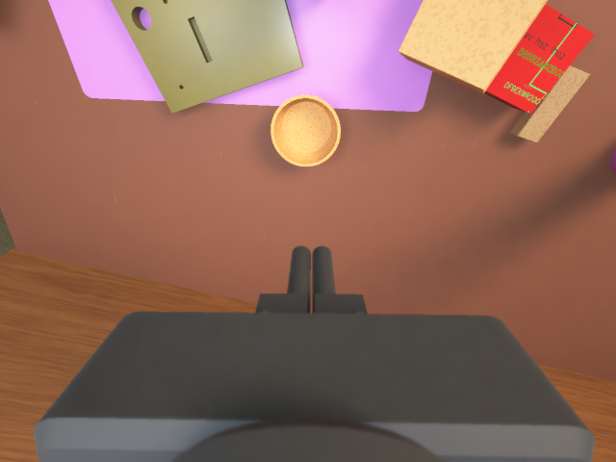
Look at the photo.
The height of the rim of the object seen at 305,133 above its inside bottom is 2.3 centimeters.
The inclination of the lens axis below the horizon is 56 degrees.
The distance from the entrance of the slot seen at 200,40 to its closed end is 0.8 centimeters.
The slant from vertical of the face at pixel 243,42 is 90 degrees.
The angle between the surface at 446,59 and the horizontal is 31 degrees.
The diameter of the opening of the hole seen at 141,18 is 2.0 centimeters.
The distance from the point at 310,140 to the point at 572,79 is 30.0 centimeters.
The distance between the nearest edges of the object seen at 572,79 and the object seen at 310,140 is 22.0 centimeters.
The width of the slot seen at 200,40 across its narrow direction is 0.8 centimeters.
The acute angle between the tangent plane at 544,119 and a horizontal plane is 0 degrees.
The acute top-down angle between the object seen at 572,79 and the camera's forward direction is 15 degrees.
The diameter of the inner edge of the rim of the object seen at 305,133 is 7.9 centimeters.
